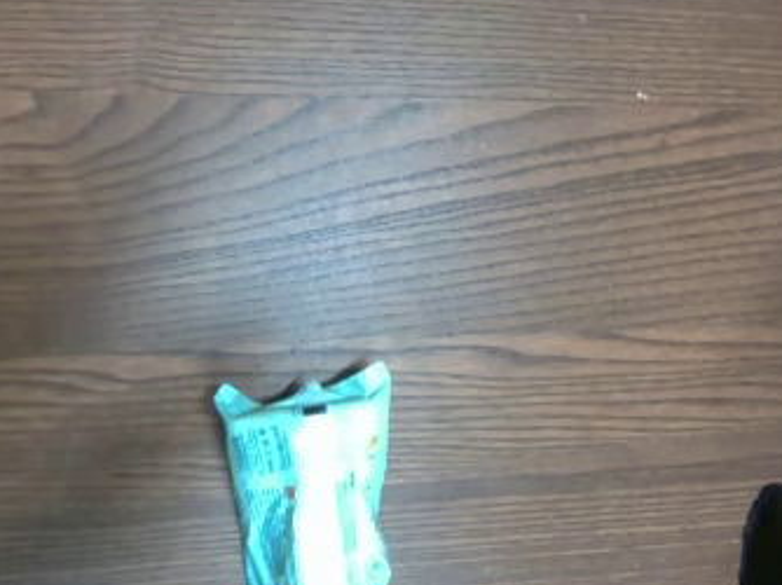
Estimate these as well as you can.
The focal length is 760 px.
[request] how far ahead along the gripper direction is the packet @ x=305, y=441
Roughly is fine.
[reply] Around 19 centimetres.
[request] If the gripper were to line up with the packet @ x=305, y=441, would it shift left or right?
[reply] Left.
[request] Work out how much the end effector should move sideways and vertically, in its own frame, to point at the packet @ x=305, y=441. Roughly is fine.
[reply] Left: 1 centimetre; down: 14 centimetres.
